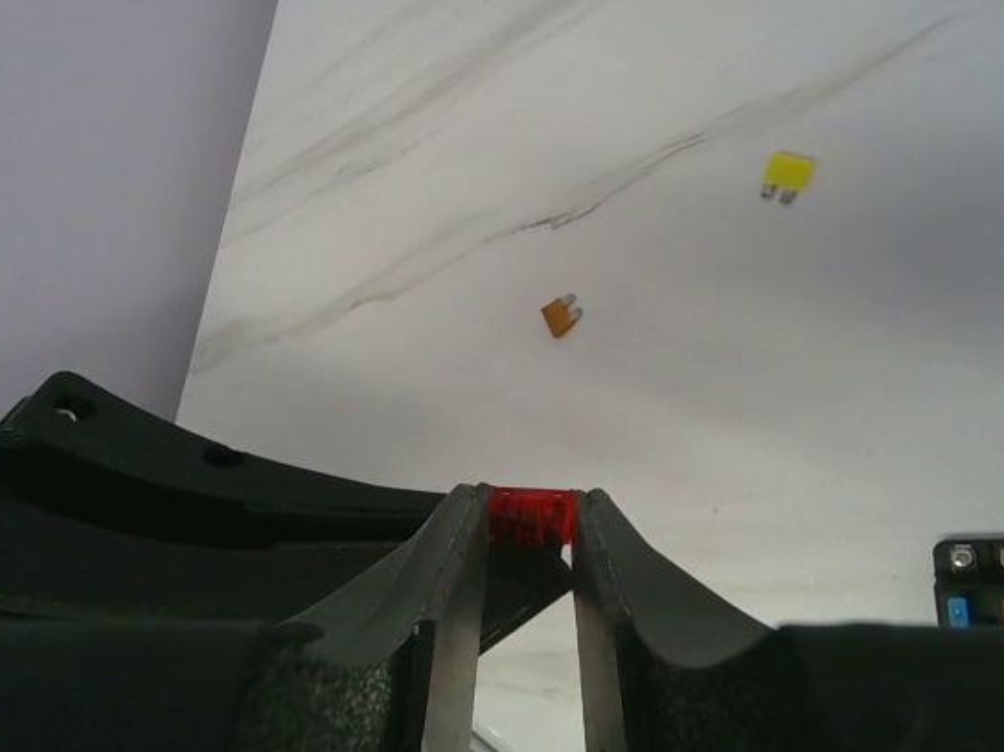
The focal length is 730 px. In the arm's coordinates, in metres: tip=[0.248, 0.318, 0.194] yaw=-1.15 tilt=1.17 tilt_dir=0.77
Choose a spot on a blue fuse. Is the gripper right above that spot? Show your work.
Blue fuse: at (957, 605)
Where the gripper would land: (516, 503)
Offset right in the picture ≈ 0.051 m
Offset up in the picture ≈ -0.027 m
Picture right, in the arm's axes = (cos(yaw), sin(yaw)) = (cos(-1.15), sin(-1.15)) = (0.408, -0.913)
Picture up, in the arm's axes = (-sin(yaw), cos(yaw)) = (0.913, 0.408)
Move = offset right × picture right + offset up × picture up = 0.051 × (0.408, -0.913) + (-0.027) × (0.913, 0.408) = (-0.004, -0.058) m
Target = tip + move = (0.248, 0.318) + (-0.004, -0.058) = (0.244, 0.260) m
Length of the move = √((-0.004)² + (-0.058)²) = 0.058 m
Lined up (within 0.02 m)? 0.058 ≥ 0.02, so no
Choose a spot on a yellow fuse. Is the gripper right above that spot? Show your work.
Yellow fuse: at (789, 171)
Where the gripper would land: (516, 503)
Offset right in the picture ≈ -0.001 m
Offset up in the picture ≈ 0.148 m
Picture right, in the arm's axes = (cos(yaw), sin(yaw)) = (cos(-1.15), sin(-1.15)) = (0.408, -0.913)
Picture up, in the arm's axes = (-sin(yaw), cos(yaw)) = (0.913, 0.408)
Move = offset right × picture right + offset up × picture up = -0.001 × (0.408, -0.913) + 0.148 × (0.913, 0.408) = (0.135, 0.061) m
Target = tip + move = (0.248, 0.318) + (0.135, 0.061) = (0.383, 0.379) m
Length of the move = √(0.135² + 0.061²) = 0.148 m
Lined up (within 0.02 m)? 0.148 ≥ 0.02, so no
